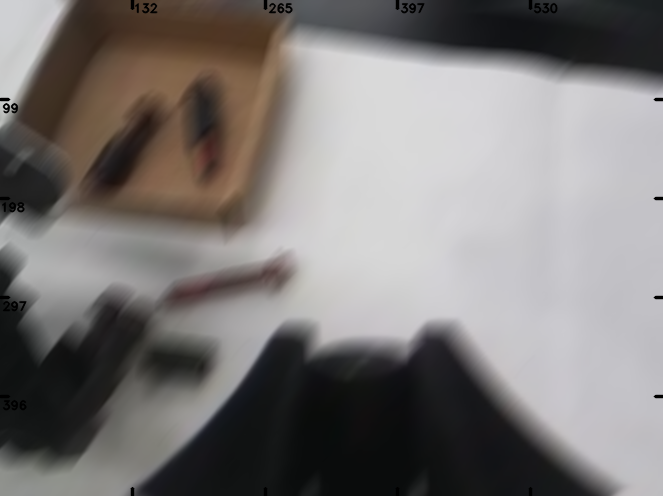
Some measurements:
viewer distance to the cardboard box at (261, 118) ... 44.7 cm.
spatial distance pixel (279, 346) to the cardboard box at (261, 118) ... 35.3 cm.
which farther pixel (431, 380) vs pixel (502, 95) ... Pixel (502, 95).
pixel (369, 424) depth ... 10.6 cm.
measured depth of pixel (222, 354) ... 41.4 cm.
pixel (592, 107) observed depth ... 48.9 cm.
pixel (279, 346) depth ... 11.0 cm.
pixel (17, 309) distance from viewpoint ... 31.6 cm.
